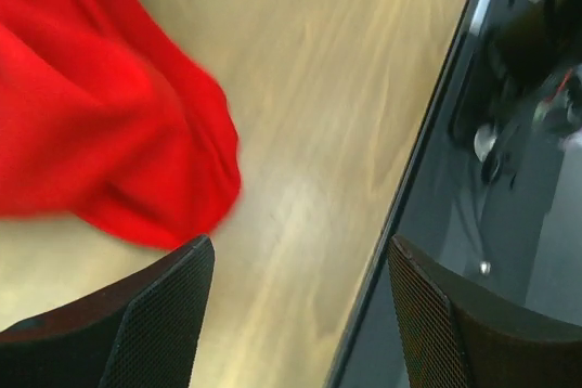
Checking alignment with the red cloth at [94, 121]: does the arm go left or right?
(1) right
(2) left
2
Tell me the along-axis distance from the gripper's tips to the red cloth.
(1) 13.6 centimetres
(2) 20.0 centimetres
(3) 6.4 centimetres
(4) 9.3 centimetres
3
